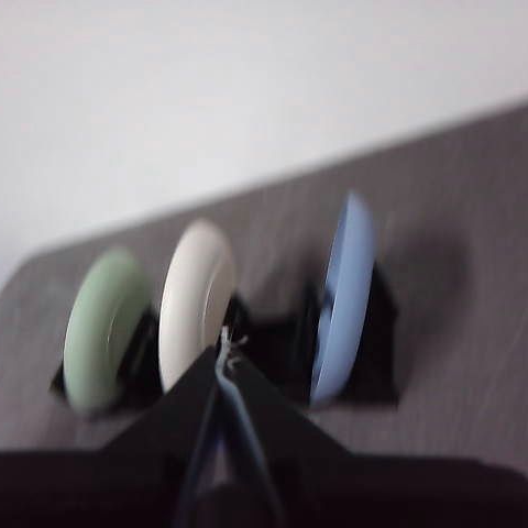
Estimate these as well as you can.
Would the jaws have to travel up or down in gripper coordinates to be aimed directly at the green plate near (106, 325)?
down

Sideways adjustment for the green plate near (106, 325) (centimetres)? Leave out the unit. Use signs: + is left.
12.8

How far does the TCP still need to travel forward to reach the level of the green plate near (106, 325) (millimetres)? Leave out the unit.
367

